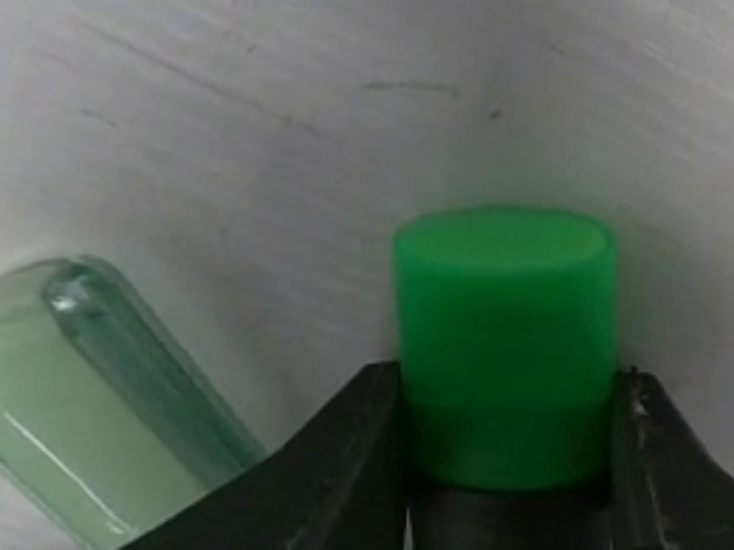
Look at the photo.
Operator: distance camera the surface at (486, 478)
Use cm. Answer in JSON.
Robot: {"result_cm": 13.2}
Operator: Can you estimate how far the surface at (210, 204) is from the surface at (486, 478), in cm? Answer in JSON.
Robot: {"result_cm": 4.8}
Operator: Nearer to camera: the surface at (57, 469), or the surface at (422, 40)? Answer in JSON.
Robot: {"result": "surface at (422, 40)"}
Operator: Measure how far the surface at (422, 40) and the surface at (57, 469) are from each other. Use cm. Answer in JSON.
Robot: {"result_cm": 7.2}
Operator: Depth reading at the surface at (210, 204), in cm? Answer in JSON.
Robot: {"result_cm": 14.4}
Operator: Say the depth of the surface at (40, 263). Use cm. Answer in JSON.
Robot: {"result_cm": 15.1}
Operator: How far from the camera would you say the surface at (38, 184) is, in cm? Answer in JSON.
Robot: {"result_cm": 14.6}
